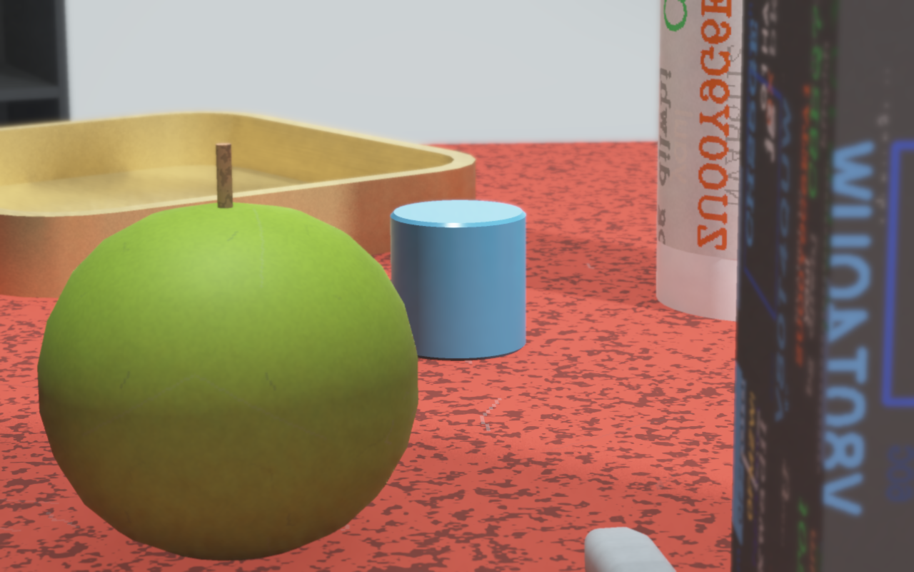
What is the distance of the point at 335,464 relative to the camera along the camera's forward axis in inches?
13.14

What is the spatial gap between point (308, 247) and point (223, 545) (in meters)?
0.048

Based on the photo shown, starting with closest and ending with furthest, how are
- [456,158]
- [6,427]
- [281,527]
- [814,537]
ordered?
[814,537] < [281,527] < [6,427] < [456,158]

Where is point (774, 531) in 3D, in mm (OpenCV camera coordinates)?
(36, 28, 246)

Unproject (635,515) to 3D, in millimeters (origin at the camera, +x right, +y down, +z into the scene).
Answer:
(31, 39, 375)

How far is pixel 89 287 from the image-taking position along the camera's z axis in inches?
13.29

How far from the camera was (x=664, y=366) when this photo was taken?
47.6 cm

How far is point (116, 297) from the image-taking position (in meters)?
0.332

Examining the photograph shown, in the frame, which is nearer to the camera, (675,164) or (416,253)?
(416,253)

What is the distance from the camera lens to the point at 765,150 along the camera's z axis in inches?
9.92

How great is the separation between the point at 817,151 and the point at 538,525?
16.6 centimetres

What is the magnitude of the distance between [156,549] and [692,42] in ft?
0.692

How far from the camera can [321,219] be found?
58.7 cm

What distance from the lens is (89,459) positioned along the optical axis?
0.334m

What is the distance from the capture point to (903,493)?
21.1 cm

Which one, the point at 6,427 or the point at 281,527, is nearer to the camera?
the point at 281,527

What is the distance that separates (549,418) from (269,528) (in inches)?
4.38

